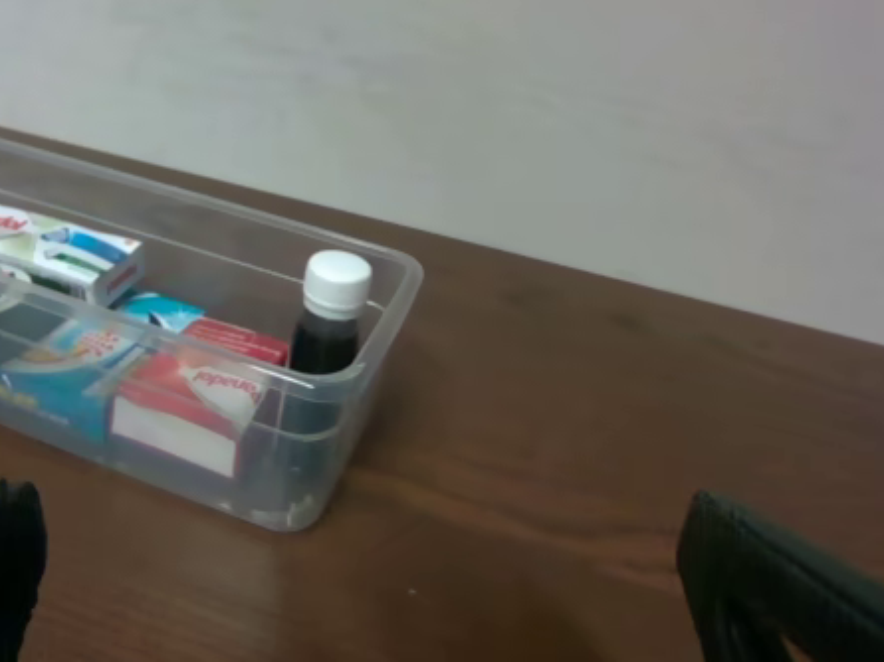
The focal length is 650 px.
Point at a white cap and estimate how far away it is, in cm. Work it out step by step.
Location: (337, 272)
Edges: (330, 318), (343, 252)
Apparent size = √((343 − 330)² + (318 − 252)²) = 67 px
True size ≈ 3.1 cm
Depth = focal length × true size ÷ apparent size = 650 × 3.1 ÷ 67 = 30.1 cm
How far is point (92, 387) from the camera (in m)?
0.290
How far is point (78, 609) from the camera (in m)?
0.254
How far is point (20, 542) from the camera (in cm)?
9.0
